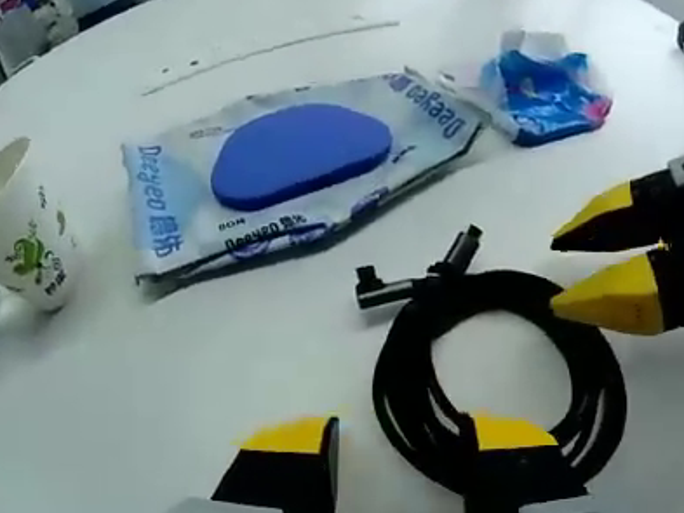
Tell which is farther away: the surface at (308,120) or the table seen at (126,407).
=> the surface at (308,120)
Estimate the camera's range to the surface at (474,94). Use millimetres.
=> roughly 243 mm
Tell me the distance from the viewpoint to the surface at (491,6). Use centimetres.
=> roughly 43.3 cm
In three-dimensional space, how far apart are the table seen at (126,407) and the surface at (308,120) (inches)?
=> roughly 7.6 in
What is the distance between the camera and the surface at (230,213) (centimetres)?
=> roughly 19.1 cm
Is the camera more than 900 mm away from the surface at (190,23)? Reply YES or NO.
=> NO
